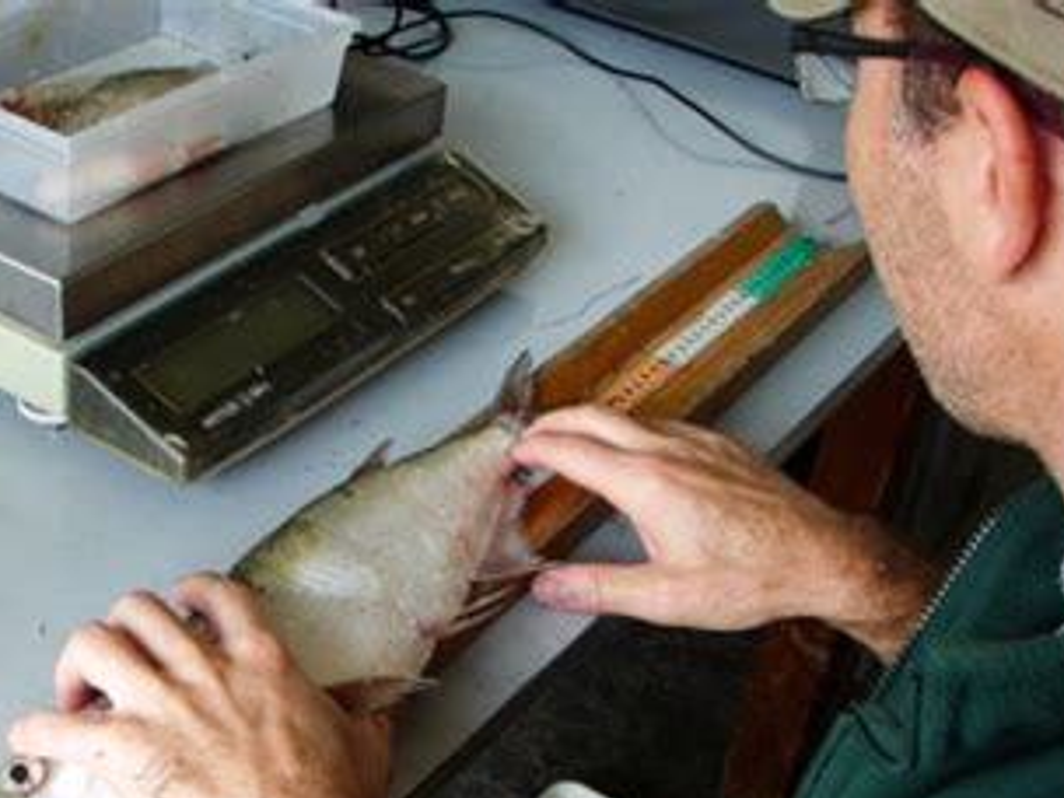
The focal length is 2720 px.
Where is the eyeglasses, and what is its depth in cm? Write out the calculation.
Position in the image: (838, 61)
Edge pixels: (796, 68), (925, 47)
Size in pixels = sqrt((925 - 796)**2 + (68 - 47)**2) = 131 px
Actual size ~ 5.8 cm
Depth = focal length * actual size / size in pixels = 2720 * 5.8 / 131 = 120.4 cm
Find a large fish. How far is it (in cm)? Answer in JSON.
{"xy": [341, 603], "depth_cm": 127.5}
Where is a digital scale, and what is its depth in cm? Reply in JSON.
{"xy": [155, 267], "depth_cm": 141.3}
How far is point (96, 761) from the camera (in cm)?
116.9
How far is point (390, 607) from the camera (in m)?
1.28
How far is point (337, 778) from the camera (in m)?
1.19
